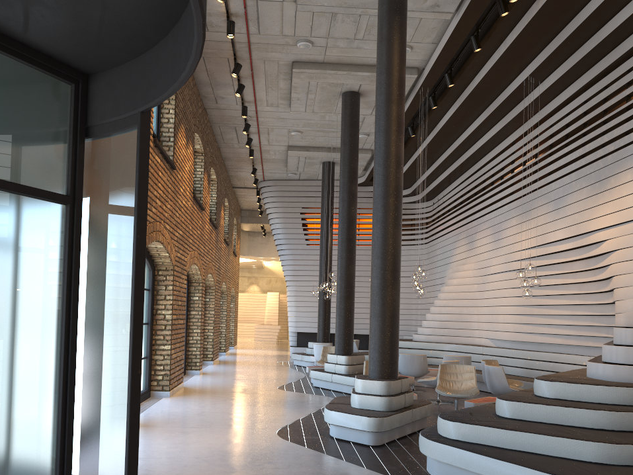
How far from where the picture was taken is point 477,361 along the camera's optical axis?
12.8 m

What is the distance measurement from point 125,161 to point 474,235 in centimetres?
1234

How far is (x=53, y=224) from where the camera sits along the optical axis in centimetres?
302

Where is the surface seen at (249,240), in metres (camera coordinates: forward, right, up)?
(32.84, -3.79, -0.18)

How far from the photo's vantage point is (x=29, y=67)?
2.96m

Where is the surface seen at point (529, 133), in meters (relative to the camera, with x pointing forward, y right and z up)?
(11.96, 4.24, 2.05)

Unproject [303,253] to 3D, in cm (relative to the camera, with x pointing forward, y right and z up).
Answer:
(2030, -44, -55)

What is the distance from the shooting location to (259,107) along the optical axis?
13.6 meters

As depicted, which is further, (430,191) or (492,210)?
(430,191)

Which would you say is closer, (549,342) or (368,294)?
(549,342)

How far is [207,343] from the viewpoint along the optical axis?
53.7ft

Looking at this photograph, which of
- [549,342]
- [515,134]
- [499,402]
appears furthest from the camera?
[515,134]

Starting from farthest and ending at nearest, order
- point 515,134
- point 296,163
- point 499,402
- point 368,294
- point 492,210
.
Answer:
point 368,294 > point 296,163 > point 492,210 > point 515,134 > point 499,402

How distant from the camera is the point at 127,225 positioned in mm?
2995

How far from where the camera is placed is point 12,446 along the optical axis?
2704mm

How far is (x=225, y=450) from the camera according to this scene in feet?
19.7

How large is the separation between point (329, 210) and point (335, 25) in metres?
7.86

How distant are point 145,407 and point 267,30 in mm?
6380

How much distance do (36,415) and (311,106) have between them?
35.7 ft

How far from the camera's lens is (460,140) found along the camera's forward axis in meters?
13.9

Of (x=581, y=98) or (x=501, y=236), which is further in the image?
(x=501, y=236)

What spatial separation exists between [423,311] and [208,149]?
8.80 m

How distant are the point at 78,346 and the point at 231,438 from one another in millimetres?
3936
